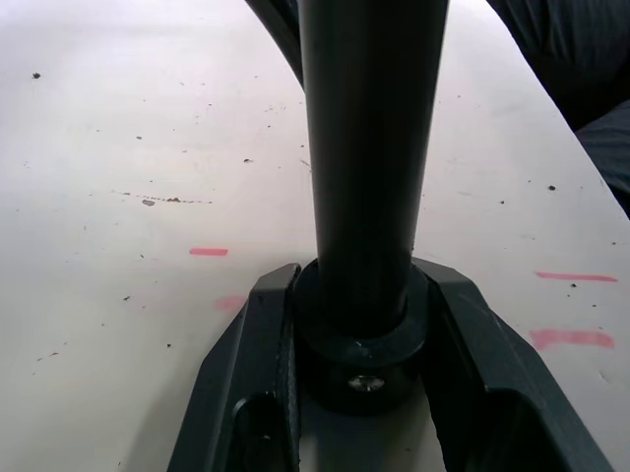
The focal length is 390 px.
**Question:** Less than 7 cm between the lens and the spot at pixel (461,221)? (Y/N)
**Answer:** N

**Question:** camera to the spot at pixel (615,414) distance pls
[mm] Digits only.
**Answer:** 86

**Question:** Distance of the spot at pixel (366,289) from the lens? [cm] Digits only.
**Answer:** 6.5

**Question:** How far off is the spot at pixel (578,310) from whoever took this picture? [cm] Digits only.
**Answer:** 10.3

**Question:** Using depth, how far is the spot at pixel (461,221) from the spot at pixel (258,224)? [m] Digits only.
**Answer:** 0.065

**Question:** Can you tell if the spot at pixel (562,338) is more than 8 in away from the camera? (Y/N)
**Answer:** N

